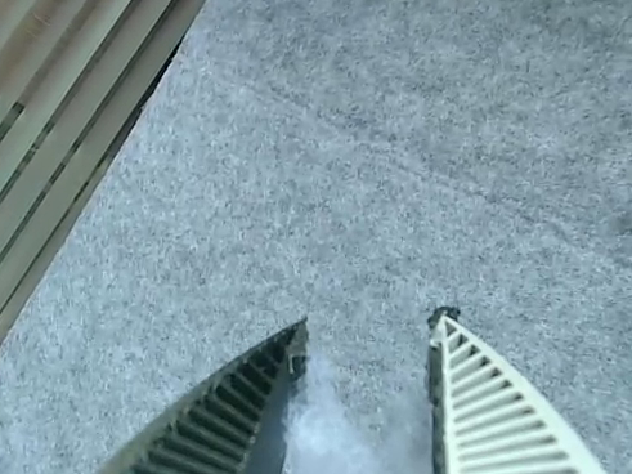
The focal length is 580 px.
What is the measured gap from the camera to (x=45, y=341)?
1.109 ft

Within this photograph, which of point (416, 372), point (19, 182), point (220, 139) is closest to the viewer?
point (416, 372)

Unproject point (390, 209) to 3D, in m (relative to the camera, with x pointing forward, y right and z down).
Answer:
(0.271, 0.035, -0.013)

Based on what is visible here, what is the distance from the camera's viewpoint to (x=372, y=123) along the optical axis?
28.7 cm

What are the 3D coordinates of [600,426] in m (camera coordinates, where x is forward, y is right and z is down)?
(0.213, 0.105, 0.070)

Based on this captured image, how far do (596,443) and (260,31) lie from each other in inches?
10.36

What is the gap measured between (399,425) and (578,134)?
0.14 meters

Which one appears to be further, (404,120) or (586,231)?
(404,120)

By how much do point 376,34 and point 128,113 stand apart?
0.19 m

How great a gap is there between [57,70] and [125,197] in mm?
99

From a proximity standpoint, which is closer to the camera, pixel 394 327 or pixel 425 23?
pixel 394 327

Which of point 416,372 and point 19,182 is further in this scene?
point 19,182

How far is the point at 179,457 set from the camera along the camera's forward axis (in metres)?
0.09

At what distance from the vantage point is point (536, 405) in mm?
98

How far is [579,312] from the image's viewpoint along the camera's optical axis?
0.742ft

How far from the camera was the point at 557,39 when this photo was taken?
0.26m

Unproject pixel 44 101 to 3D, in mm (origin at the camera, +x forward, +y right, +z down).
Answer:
(369, -170, -85)

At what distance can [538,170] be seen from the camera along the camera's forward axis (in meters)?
0.25

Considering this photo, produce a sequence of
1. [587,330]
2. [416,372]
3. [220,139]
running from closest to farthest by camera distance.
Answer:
[587,330]
[416,372]
[220,139]

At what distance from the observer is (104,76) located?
1.276 feet

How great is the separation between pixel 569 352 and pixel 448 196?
0.08m

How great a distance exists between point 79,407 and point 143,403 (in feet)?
0.14

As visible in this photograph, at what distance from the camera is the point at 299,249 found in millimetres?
285
